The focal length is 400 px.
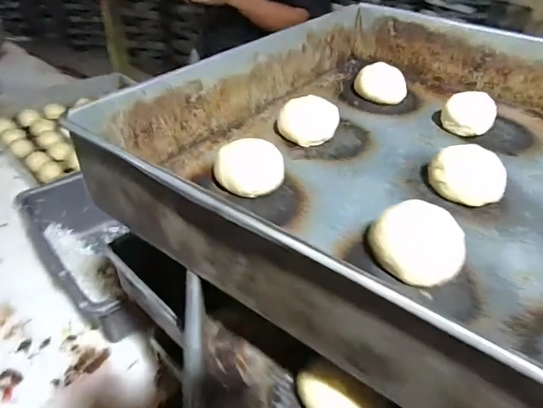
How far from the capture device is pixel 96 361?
590mm

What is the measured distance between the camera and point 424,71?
49.3 centimetres

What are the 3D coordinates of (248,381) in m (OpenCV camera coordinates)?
(-0.015, 0.116, 0.262)

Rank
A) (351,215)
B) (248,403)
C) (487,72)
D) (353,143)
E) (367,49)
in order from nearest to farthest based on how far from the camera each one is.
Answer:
1. (248,403)
2. (351,215)
3. (353,143)
4. (487,72)
5. (367,49)

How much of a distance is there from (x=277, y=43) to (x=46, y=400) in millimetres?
546

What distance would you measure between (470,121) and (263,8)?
0.958 meters

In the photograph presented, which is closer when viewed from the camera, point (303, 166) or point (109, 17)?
point (303, 166)

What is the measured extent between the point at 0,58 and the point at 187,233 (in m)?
1.368

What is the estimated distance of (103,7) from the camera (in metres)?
2.385

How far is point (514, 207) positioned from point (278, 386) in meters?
0.226

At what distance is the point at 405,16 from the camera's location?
1.554 feet

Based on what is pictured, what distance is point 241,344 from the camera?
0.928 ft

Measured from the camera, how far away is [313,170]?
332 mm

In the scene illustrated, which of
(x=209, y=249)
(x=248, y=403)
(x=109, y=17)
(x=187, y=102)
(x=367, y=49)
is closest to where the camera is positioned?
(x=209, y=249)

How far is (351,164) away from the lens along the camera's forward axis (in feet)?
1.138

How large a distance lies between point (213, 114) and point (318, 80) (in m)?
0.179

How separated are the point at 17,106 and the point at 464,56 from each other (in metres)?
1.335

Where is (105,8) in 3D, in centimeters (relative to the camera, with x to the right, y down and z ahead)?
(-99.2, -116.3, 238.4)

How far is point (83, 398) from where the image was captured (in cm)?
54.9

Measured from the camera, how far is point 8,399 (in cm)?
54.0

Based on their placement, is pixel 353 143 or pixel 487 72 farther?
pixel 487 72

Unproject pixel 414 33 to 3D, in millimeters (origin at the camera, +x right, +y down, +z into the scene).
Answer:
(171, -204, 477)

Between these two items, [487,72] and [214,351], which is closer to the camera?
[214,351]
